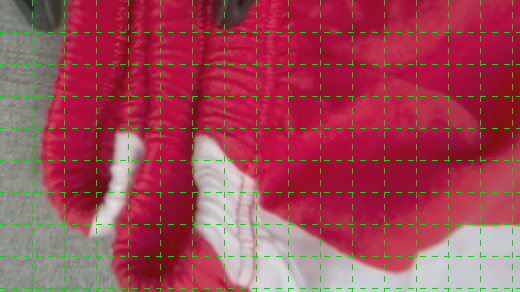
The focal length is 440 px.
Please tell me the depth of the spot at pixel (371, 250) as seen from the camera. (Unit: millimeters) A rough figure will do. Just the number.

107

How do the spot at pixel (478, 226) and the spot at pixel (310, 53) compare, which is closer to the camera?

spot at pixel (310, 53)

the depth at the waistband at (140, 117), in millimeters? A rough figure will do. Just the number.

96

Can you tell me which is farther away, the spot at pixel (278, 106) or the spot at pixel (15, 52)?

spot at pixel (278, 106)

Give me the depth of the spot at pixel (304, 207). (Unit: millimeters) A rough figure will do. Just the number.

109

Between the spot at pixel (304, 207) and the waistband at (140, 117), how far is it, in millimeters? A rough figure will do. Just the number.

42

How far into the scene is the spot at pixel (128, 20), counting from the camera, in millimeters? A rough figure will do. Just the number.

95

